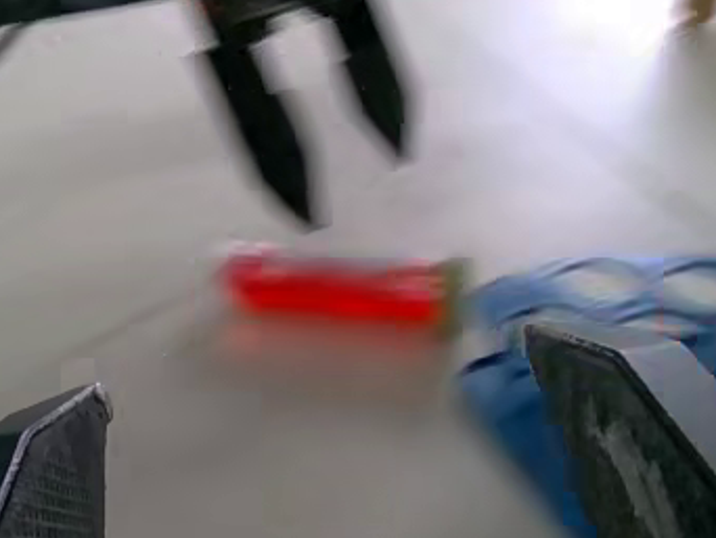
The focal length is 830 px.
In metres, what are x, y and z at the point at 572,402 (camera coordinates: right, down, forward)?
(0.023, 0.015, 0.092)

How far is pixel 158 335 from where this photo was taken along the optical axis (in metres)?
0.345

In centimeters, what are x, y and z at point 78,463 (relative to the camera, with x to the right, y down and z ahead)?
(-3.0, 2.1, 8.5)

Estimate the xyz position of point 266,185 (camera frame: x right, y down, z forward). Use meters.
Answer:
(-0.037, -0.033, 0.333)

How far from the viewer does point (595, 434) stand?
8.6cm

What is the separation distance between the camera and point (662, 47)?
619 mm

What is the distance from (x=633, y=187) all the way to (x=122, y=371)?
0.278 meters

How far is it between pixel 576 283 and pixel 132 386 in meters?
0.182

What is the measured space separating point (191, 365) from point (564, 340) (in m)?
0.256

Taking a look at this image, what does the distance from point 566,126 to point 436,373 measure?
0.756 ft

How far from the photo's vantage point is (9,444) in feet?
0.237

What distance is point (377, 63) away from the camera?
0.327 meters

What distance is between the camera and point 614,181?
0.456 meters

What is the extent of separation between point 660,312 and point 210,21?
195mm

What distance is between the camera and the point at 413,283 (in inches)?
13.39

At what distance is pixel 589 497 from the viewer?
0.088 meters

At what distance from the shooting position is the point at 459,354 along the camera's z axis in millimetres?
344

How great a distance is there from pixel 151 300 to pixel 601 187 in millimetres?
238
